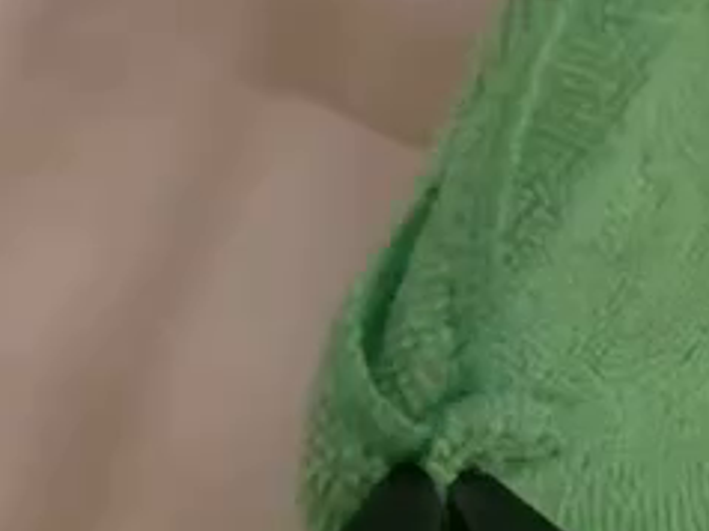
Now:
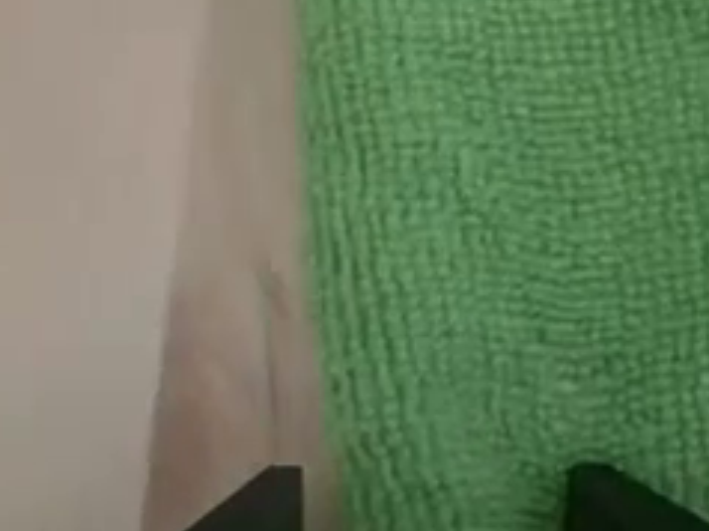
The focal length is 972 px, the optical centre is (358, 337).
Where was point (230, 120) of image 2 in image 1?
hidden
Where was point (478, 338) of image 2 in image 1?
out of view
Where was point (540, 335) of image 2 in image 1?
out of view
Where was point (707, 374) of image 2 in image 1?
out of view
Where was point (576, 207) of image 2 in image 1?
out of view
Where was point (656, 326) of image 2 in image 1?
out of view
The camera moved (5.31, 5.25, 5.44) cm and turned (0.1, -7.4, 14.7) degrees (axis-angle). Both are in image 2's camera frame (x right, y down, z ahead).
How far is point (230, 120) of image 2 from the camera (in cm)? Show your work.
In image 1: hidden, so can't triangulate
Depth ~ 12.3 cm
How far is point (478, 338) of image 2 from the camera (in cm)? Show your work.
In image 1: out of view, so can't triangulate
Depth ~ 11.5 cm
